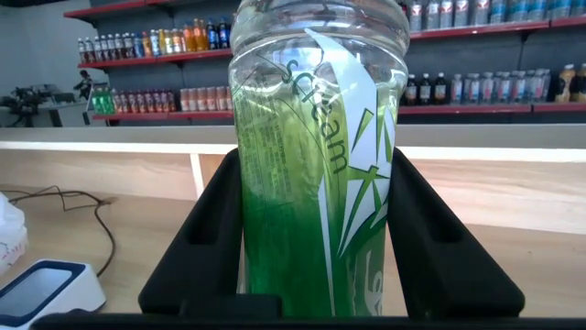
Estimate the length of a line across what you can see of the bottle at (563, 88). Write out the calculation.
Actual size ≈ 19.5 cm
Endpoints: (561, 102), (569, 64)
Size in the image = sqrt((569 - 561)^2 + (102 - 64)^2) = 39 px
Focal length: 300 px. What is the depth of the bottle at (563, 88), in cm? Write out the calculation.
Depth = focal length * actual size / size in the image = 300 * 19.5 / 39 = 150.0 cm
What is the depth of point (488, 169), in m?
0.459
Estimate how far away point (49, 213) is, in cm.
66.4
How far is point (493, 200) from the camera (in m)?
0.477
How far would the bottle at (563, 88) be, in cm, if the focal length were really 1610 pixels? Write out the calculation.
Depth = focal length * actual size / size in the image = 1610 * 19.5 / 39 = 805.0 cm
